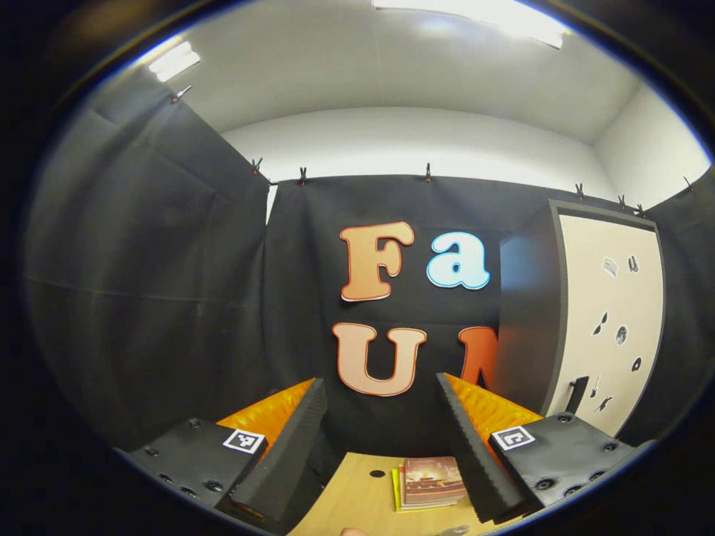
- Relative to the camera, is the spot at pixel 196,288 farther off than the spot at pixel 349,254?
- Nope.
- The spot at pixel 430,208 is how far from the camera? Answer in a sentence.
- The picture puts the spot at pixel 430,208 at a depth of 94.8 centimeters.
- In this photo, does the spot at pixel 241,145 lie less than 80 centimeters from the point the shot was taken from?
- Nope.
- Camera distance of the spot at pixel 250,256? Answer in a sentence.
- The camera is separated from the spot at pixel 250,256 by 88.6 centimeters.
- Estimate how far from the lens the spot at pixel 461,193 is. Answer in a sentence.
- The distance from the camera to the spot at pixel 461,193 is 94.4 centimeters.
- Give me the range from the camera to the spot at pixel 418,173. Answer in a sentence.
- The distance from the camera to the spot at pixel 418,173 is 101.4 centimeters.
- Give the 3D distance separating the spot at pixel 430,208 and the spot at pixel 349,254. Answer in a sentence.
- From the spot at pixel 430,208 to the spot at pixel 349,254 it is 40.6 centimeters.
